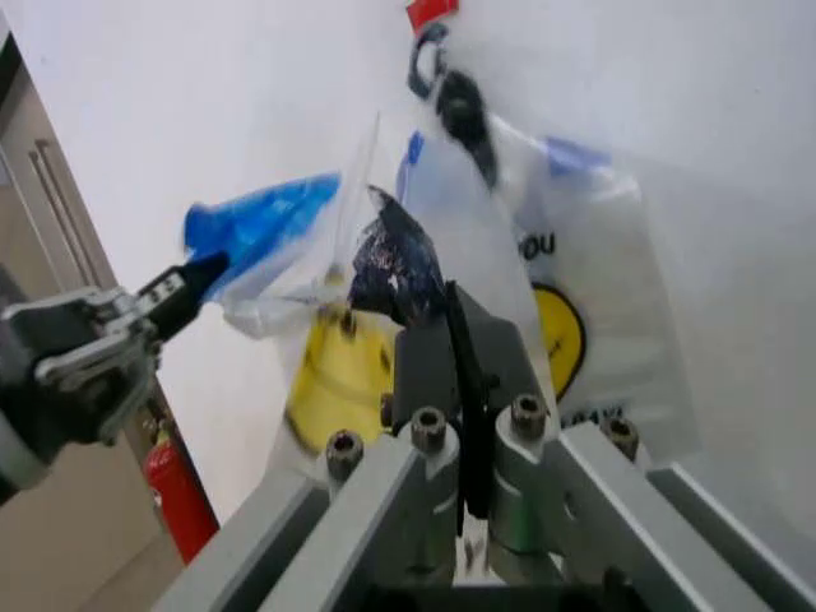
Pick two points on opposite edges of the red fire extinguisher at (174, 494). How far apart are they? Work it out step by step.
True size: about 9.9 cm
Opposite edges: (156, 503), (197, 485)
Apparent size = sqrt((197 - 156)^2 + (503 - 485)^2) = 45 px
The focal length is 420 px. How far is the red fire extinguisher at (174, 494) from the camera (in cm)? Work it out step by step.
Depth = focal length * true size / apparent size = 420 * 9.9 / 45 = 92.4 cm
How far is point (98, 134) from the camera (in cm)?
76.1
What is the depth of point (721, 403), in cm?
41.9
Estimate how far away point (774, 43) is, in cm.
34.1
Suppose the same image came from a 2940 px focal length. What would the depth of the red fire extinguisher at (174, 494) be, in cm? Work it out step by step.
Depth = focal length * true size / apparent size = 2940 * 9.9 / 45 = 646.8 cm
